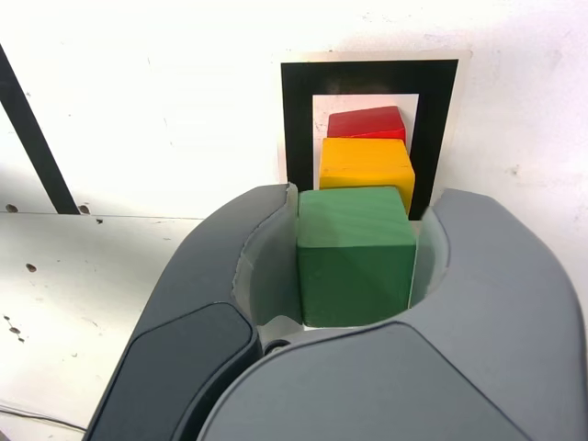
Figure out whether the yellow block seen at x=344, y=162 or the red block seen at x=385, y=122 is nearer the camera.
The yellow block
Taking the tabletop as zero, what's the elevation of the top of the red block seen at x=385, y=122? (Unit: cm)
About 3.9 cm
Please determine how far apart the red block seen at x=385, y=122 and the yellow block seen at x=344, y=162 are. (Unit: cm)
About 4.6 cm
